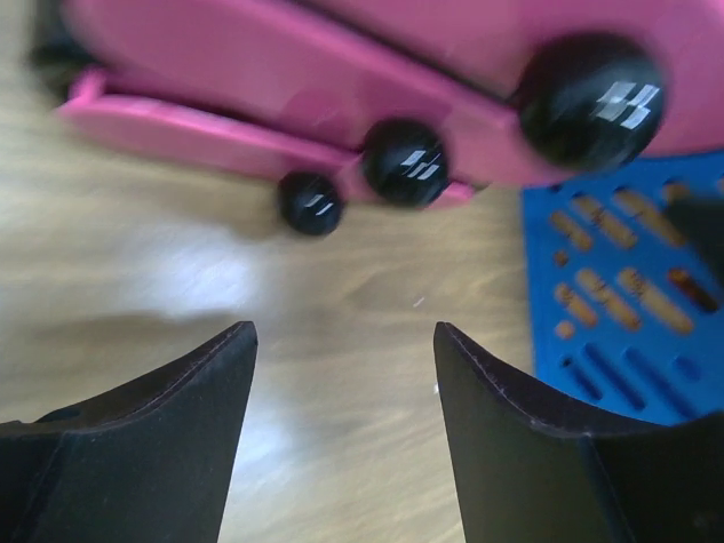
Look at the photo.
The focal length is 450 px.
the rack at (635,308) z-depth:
286 millimetres
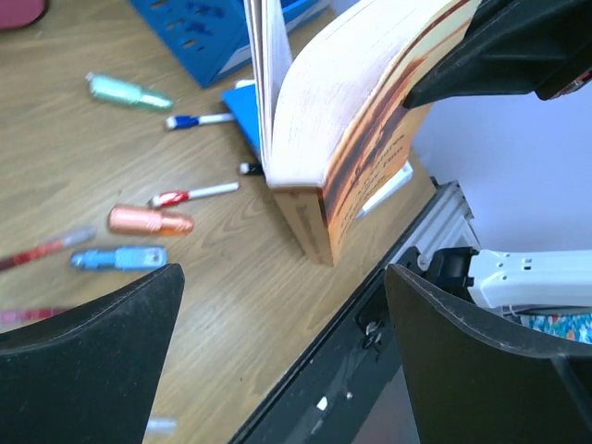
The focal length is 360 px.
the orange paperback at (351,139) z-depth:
128 millimetres
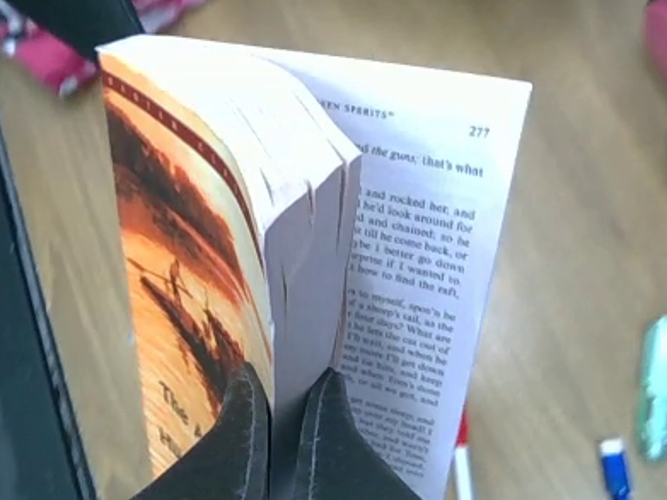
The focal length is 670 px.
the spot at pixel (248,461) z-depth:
92 millimetres
